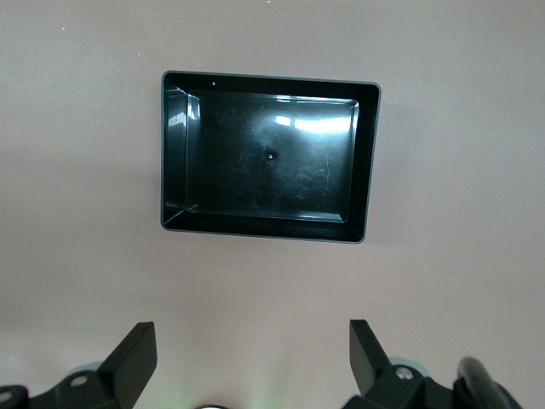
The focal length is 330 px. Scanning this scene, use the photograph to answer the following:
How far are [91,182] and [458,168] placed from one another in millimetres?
678

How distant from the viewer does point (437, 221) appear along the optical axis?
0.60 meters

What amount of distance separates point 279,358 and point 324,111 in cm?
49.1

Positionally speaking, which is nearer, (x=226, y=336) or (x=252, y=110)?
(x=252, y=110)

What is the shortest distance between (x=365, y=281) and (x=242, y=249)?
0.802ft

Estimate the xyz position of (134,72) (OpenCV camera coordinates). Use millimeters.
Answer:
(-251, -237, 584)

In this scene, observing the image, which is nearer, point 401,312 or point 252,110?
point 252,110

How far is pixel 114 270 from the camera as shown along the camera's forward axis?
2.139 feet

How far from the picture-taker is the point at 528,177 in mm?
581

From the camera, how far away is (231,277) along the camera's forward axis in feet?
2.11

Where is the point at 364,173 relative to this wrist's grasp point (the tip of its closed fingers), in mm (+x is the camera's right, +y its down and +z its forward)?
(153, -111, 361)

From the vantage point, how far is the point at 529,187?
584mm

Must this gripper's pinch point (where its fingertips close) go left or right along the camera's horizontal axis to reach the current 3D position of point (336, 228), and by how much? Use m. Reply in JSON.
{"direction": "right", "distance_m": 0.118}

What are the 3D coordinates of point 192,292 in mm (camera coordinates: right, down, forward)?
(-162, 172, 652)

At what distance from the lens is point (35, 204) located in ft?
2.08

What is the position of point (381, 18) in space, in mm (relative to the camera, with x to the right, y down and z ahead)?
(178, -314, 548)

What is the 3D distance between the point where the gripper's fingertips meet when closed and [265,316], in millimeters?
515

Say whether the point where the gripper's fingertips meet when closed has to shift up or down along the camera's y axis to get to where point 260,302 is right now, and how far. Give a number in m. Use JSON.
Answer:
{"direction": "down", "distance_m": 0.130}

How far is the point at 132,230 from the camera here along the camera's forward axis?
637 millimetres

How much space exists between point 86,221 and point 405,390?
67.7 cm

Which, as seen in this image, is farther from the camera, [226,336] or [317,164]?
[226,336]

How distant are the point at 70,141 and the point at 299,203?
1.452 feet

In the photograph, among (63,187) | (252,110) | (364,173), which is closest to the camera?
(364,173)

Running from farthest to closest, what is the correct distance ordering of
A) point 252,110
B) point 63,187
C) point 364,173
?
point 63,187
point 252,110
point 364,173

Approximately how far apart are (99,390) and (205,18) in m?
0.60

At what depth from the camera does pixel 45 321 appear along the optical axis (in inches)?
26.77

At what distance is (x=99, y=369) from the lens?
0.374ft
